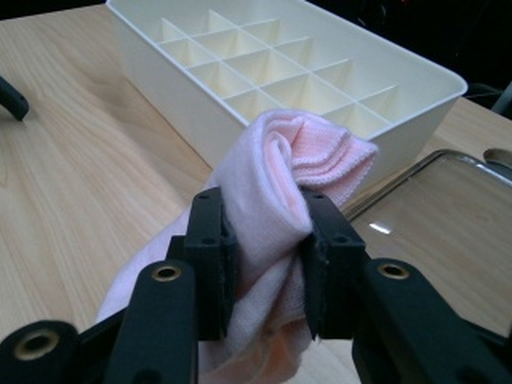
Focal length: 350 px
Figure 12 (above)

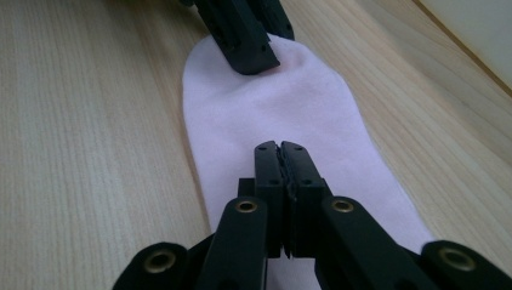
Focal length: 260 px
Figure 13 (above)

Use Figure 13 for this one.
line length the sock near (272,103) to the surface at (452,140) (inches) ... 3.8
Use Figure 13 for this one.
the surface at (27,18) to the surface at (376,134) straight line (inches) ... 8.0
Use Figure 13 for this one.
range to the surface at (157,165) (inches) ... 4.5
